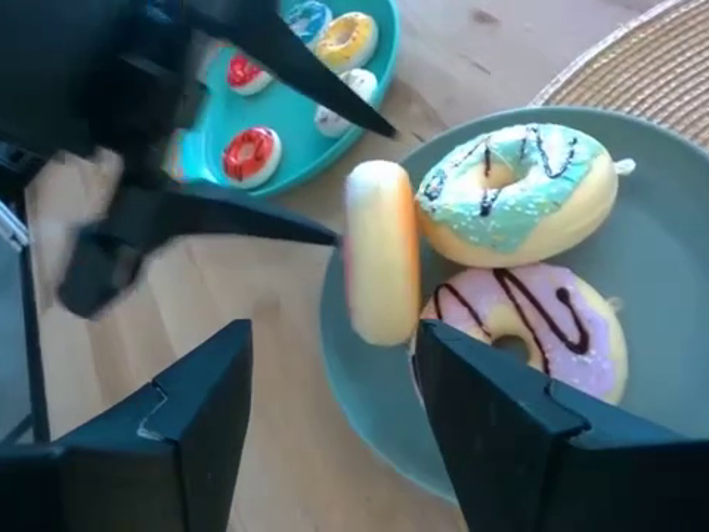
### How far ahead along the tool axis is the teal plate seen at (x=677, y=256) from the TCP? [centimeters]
8.4cm

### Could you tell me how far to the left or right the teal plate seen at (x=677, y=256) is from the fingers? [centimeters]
right by 14.0cm

